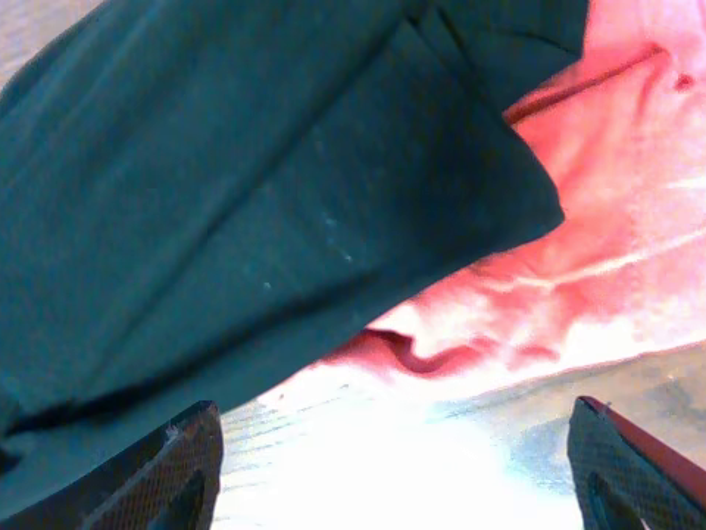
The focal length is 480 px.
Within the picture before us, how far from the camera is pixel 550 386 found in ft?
0.775

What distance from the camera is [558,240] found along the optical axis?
227mm

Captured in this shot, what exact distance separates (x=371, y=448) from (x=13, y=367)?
196 millimetres

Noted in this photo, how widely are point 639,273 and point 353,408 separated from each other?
15.9 cm

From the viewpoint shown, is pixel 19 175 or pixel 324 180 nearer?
pixel 324 180

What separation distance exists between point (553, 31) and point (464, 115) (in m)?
0.062

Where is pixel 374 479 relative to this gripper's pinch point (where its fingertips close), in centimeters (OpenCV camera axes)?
(0.4, 7.9, 15.7)

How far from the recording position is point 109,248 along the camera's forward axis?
257 mm

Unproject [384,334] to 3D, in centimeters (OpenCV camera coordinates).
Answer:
(1.6, 3.5, 24.0)

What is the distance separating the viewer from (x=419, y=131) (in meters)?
0.234

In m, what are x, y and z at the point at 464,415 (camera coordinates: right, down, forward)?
(0.058, 0.078, 0.244)

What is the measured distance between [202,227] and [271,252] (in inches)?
1.48

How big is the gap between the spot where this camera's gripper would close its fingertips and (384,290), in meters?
0.143

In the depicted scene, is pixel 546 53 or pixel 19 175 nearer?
pixel 546 53

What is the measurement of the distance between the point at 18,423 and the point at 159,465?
259mm

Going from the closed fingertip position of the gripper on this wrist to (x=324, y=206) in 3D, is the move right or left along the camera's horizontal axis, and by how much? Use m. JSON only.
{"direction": "left", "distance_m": 0.021}

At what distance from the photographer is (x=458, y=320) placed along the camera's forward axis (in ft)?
0.753

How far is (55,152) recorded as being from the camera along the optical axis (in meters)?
0.258

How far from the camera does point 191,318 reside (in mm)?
258

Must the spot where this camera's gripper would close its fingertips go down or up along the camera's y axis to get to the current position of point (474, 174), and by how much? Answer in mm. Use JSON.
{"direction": "up", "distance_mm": 79}

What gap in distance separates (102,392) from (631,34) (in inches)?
13.15

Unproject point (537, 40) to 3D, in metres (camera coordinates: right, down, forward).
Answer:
(0.092, -0.111, 0.228)

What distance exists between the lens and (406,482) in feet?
0.814

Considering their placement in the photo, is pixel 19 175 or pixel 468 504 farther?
pixel 19 175

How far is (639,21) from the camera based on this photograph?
0.228 meters
